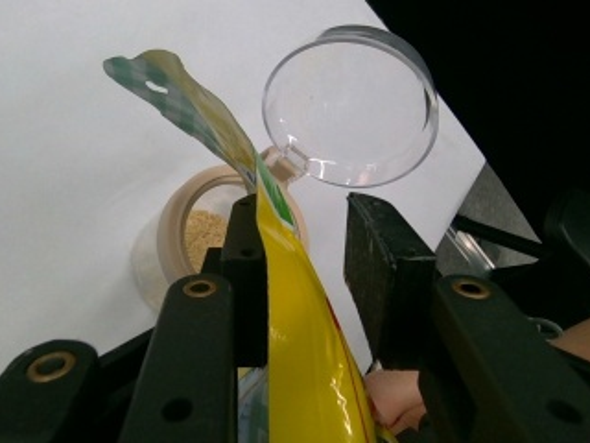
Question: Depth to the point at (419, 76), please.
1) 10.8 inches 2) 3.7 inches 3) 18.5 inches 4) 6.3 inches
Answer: 4

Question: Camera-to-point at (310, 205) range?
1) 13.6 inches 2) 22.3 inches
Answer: 1

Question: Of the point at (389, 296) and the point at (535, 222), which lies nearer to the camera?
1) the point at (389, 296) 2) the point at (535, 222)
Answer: 1

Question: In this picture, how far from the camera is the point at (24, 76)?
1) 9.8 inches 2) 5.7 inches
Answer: 1

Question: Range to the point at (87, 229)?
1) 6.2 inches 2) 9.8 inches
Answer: 2

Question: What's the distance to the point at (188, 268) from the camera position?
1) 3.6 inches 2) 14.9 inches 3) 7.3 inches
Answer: 3

